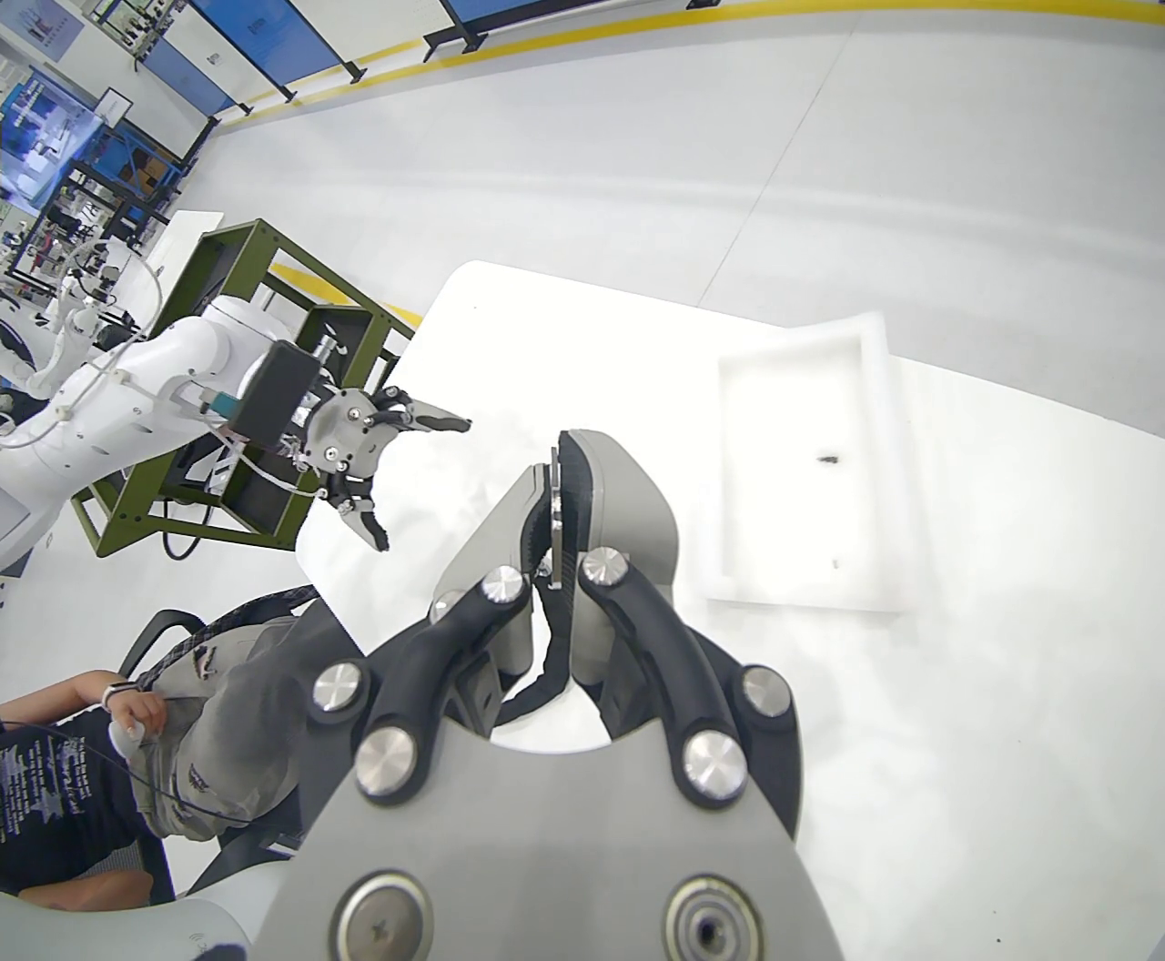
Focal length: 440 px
What's the actual width across the white foam tray? Report lengths in inches.
=> 6.2 inches
I'm curious how long the white foam tray is. Report lengths in inches.
=> 9.9 inches
Please tell me the depth of the white foam tray as seen from the camera. Report lengths in inches.
=> 15.0 inches
